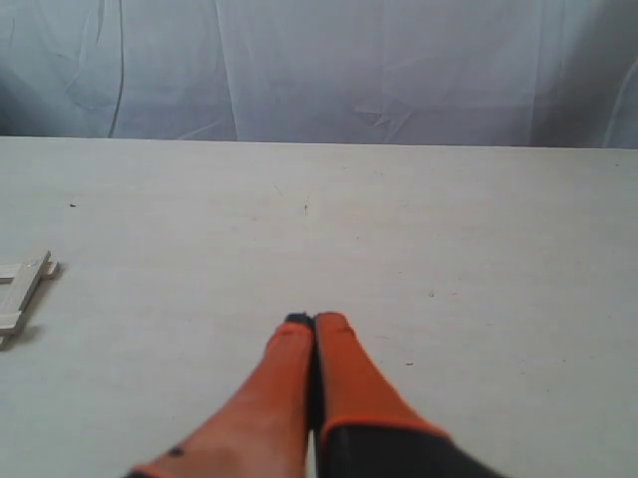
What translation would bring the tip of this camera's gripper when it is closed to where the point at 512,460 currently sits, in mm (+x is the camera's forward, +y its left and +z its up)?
(167, -113, -108)

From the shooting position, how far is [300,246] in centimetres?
47.8

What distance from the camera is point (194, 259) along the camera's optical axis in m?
0.464

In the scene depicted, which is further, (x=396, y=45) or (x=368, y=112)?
(x=368, y=112)

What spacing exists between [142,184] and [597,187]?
1.736 feet

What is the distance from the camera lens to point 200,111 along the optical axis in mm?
825

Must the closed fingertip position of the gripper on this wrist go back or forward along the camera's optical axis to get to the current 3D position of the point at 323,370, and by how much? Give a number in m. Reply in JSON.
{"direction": "back", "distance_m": 0.029}

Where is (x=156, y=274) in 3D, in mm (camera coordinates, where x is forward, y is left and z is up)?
(447, 147, -51)

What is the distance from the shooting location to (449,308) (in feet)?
1.302

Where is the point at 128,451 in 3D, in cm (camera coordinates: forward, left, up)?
(30.0, 11.5, -14.1)

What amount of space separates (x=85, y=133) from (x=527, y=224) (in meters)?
0.758

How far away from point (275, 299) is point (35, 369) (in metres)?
0.181

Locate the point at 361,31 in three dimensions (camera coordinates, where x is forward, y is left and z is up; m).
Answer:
(0.710, -0.063, 0.270)

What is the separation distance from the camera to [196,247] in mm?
482

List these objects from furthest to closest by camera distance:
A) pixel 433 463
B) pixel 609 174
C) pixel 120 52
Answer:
pixel 120 52 > pixel 609 174 > pixel 433 463

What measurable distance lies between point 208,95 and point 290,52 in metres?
0.158

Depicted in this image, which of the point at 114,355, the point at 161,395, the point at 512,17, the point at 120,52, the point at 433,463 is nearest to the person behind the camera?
the point at 433,463

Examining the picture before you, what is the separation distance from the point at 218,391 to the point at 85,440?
84 millimetres

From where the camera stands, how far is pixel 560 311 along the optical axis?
39.1cm

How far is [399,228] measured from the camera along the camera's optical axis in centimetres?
50.0

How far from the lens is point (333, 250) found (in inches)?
18.50

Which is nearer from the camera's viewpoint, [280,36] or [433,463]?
[433,463]

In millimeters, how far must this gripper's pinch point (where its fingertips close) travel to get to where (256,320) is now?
281

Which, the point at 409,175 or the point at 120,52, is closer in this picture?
the point at 409,175

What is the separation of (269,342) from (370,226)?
7.30 inches

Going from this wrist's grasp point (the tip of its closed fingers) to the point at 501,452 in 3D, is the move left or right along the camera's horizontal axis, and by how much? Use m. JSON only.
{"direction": "right", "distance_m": 0.109}

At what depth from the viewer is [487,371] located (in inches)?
13.48
